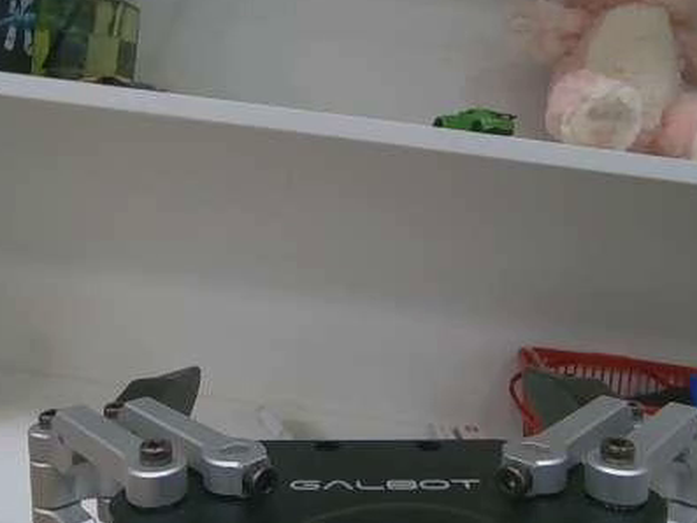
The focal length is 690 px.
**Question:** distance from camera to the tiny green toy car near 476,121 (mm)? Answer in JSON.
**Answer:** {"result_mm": 614}

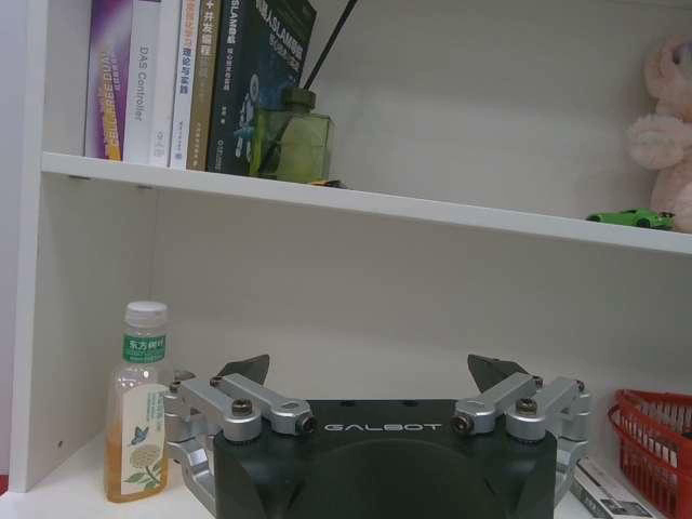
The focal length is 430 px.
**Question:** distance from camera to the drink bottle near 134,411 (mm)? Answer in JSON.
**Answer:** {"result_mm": 429}

